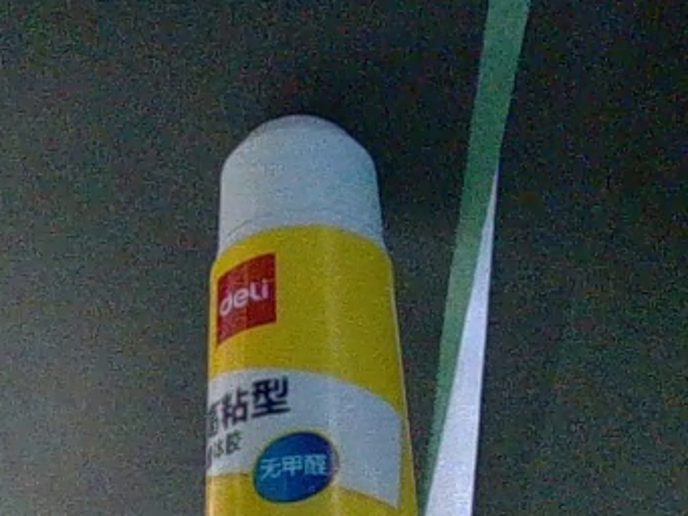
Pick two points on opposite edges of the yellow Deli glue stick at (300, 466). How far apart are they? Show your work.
True span ≈ 2.4 cm
Edge pixels: (207, 470), (410, 463)
Span in the image = √((410 - 207)² + (470 - 463)²) = 203 px
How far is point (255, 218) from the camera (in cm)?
10.5
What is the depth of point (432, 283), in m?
0.13
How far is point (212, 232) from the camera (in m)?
0.13
